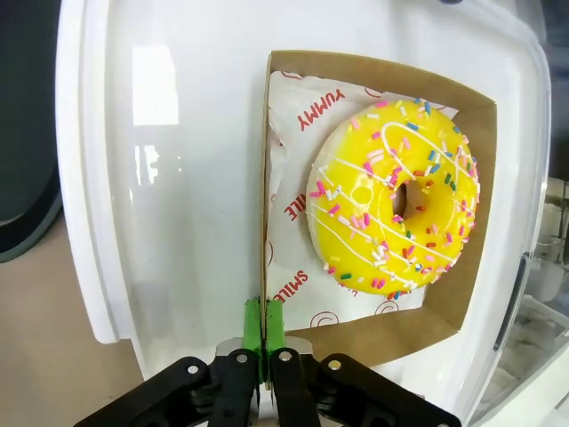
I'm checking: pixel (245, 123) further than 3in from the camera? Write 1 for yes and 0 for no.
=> 1
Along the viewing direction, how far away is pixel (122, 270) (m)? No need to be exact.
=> 0.11m.
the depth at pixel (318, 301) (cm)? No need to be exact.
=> It's about 16cm away.
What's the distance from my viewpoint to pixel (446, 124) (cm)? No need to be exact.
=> It's about 12cm away.
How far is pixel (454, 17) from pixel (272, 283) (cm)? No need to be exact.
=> It comes to 19cm.
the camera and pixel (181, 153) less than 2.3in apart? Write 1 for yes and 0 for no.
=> 0
